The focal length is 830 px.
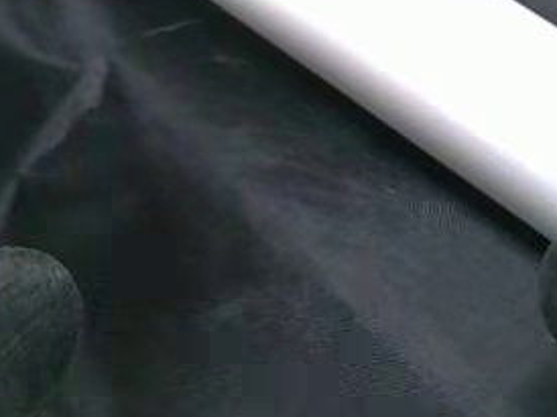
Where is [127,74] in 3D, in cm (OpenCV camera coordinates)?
(-3.4, -3.0, 18.1)

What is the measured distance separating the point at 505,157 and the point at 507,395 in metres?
0.04

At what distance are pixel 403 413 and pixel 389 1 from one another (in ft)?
0.23

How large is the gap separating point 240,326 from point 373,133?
0.05m

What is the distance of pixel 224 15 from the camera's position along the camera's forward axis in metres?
0.18

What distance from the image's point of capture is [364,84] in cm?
14.6

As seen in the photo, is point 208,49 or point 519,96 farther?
point 208,49

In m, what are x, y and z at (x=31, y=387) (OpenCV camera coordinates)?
(-0.026, 0.019, 0.085)

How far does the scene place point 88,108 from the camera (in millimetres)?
178

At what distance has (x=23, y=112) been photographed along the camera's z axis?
0.599ft

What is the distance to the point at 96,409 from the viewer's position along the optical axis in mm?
154

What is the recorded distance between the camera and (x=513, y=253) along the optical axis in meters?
0.15

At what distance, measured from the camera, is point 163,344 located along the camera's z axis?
0.489ft

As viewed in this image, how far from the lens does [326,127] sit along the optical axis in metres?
0.17

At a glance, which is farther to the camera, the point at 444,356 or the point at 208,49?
the point at 208,49

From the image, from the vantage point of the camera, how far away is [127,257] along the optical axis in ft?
0.52

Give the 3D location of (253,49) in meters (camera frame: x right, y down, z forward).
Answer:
(-0.006, -0.035, 0.181)

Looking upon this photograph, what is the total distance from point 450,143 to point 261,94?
49 mm

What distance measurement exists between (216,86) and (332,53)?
0.120ft

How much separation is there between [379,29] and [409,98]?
0.01 metres
